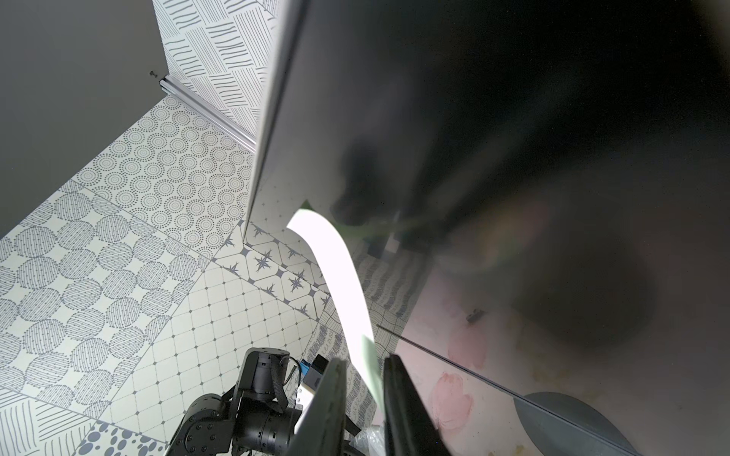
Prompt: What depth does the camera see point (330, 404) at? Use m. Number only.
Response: 0.070

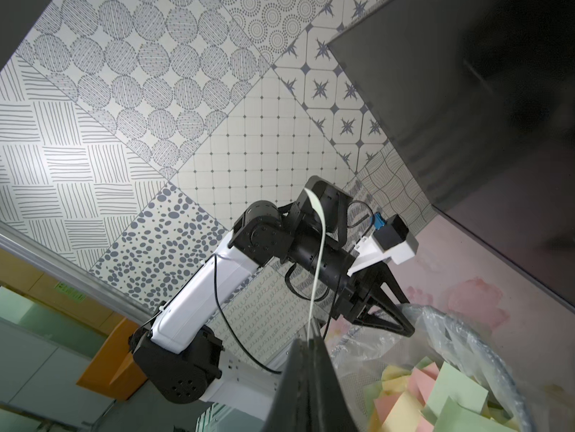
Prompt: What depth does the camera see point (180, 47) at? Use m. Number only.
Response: 0.524

